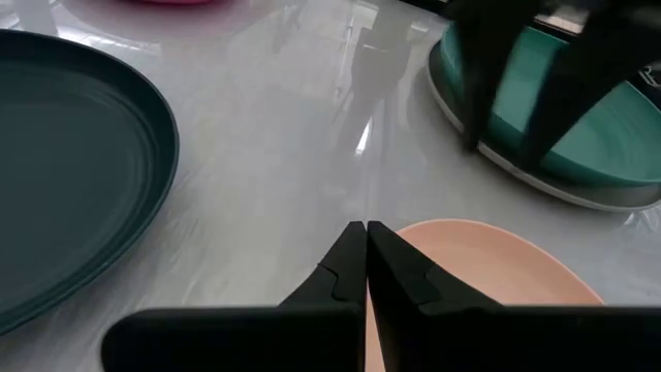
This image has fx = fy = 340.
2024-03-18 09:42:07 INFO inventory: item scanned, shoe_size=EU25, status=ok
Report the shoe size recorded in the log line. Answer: The recorded shoe size is EU25.
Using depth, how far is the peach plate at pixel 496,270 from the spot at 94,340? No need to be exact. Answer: Close to 23 centimeters.
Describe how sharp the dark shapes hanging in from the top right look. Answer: They are blurry and out of focus.
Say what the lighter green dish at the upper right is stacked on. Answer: a grey or silver plate
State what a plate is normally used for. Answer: serving or holding food
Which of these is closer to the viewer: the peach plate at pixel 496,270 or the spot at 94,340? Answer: The spot at 94,340 is closer to the camera.
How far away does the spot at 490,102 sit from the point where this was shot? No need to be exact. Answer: 18 centimeters, roughly.
